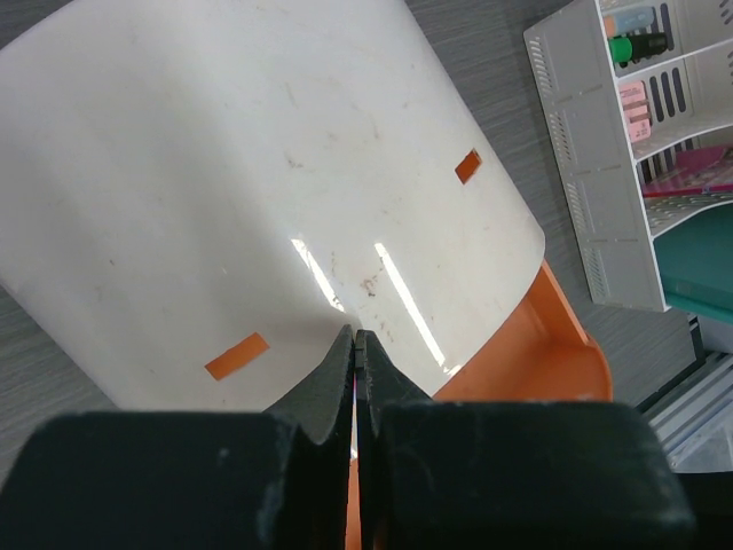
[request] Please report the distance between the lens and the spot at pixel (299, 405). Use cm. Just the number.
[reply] 8.3
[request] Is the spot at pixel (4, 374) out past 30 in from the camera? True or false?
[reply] False
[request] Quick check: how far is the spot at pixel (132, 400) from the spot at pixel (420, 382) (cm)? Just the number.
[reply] 10.6
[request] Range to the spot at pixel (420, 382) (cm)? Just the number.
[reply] 16.0
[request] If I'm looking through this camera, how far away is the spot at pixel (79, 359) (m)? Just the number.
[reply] 0.166
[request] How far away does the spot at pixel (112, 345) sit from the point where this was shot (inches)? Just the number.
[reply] 6.1
